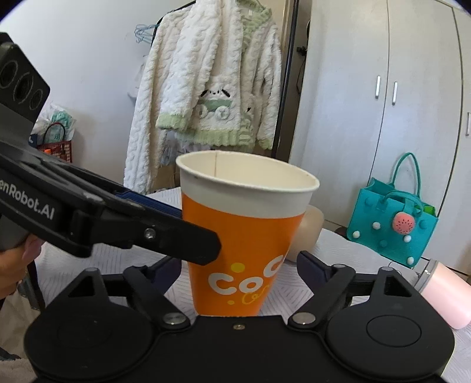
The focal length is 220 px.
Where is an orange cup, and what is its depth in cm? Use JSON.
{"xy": [254, 200], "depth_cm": 9.9}
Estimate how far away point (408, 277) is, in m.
0.255
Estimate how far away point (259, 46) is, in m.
0.693
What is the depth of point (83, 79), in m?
0.855
